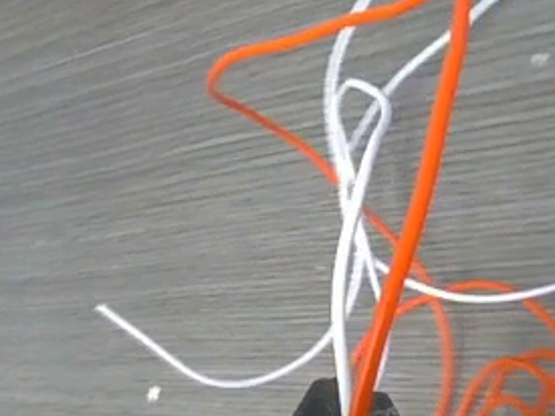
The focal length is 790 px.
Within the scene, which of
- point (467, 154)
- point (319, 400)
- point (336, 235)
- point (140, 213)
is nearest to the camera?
point (319, 400)

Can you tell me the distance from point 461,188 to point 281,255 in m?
0.067

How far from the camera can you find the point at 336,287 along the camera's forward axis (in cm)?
24.0

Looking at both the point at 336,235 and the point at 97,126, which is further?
the point at 97,126

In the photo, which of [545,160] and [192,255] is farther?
[192,255]

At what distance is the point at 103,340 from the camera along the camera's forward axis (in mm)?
308

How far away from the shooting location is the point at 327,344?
0.245 metres

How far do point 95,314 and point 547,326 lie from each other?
0.181 meters

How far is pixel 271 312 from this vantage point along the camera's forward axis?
0.859ft

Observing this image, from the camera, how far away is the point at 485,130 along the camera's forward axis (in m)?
0.230

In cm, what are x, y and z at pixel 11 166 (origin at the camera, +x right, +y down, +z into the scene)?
(-11.7, -1.7, 37.0)

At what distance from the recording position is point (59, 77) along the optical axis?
363 millimetres

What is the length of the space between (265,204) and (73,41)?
0.139 metres

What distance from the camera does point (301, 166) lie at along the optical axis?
26.8cm

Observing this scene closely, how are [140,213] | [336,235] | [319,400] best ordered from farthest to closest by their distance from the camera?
[140,213] → [336,235] → [319,400]

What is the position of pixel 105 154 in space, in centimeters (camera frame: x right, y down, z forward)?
(-6.8, -2.0, 33.2)

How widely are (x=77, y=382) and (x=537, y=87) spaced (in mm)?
203

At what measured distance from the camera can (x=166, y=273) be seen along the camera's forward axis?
0.296 meters

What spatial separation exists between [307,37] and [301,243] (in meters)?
0.070

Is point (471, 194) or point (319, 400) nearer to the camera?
point (319, 400)

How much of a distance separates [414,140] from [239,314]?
0.274 feet

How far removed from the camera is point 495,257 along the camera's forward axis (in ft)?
0.715

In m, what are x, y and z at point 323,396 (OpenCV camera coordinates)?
(0.008, 0.031, 0.129)
